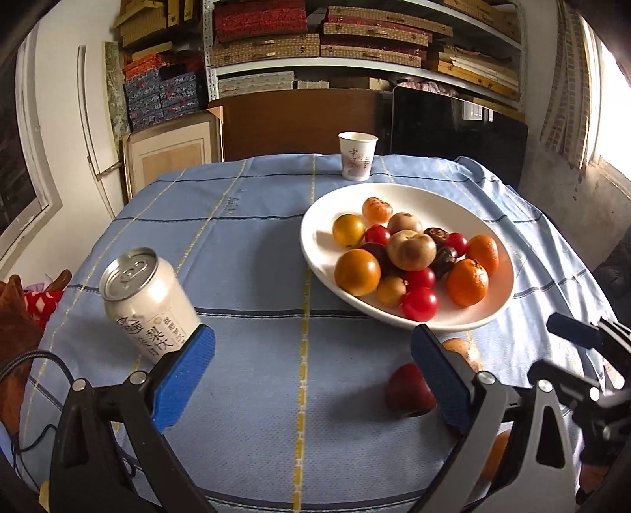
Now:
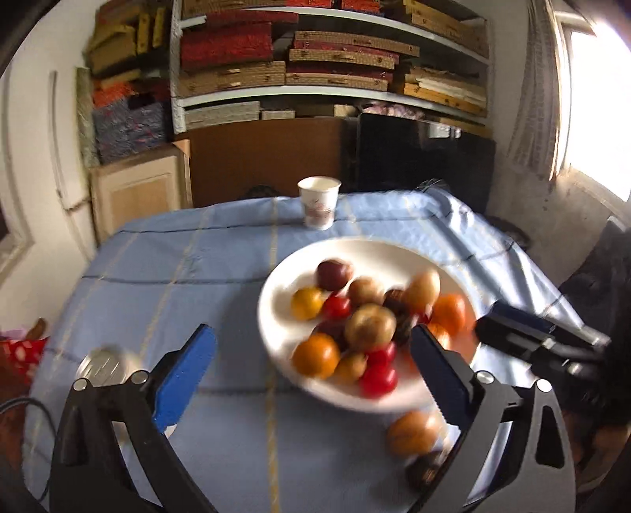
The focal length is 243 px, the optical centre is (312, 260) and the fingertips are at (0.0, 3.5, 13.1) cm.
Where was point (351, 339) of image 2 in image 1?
[394, 256]
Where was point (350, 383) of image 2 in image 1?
[390, 305]
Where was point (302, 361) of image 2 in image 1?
[346, 270]
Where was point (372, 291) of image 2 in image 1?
[413, 223]
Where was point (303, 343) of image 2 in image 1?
[346, 254]
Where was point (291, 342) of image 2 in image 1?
[330, 266]
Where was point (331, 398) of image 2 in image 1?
[373, 311]
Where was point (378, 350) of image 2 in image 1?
[421, 268]
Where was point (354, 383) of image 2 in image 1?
[394, 305]
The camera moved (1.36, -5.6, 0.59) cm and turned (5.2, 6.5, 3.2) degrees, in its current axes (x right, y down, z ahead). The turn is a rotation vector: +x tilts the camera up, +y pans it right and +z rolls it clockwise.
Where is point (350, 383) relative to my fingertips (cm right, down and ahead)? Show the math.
Same point in image 1: (390, 305)
Lens distortion: too large to triangulate
Depth by eye ≈ 19.0 cm
Right of the camera ≈ 3.4 cm
Down from the camera ≈ 10.7 cm
From the fingertips = (right, down, depth) - fingertips = (3.4, 10.7, 19.0) - (0.0, 3.5, 13.1) = (3.4, 7.2, 5.9) cm
Between the fingers? no
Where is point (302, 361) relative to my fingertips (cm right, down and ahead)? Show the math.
Same point in image 1: (346, 270)
Lens distortion: too large to triangulate
Depth by eye ≈ 18.1 cm
Right of the camera ≈ -0.7 cm
Down from the camera ≈ 8.0 cm
From the fingertips = (right, down, depth) - fingertips = (-0.7, 8.0, 18.1) - (0.0, 3.5, 13.1) = (-0.7, 4.5, 5.0) cm
Between the fingers? no
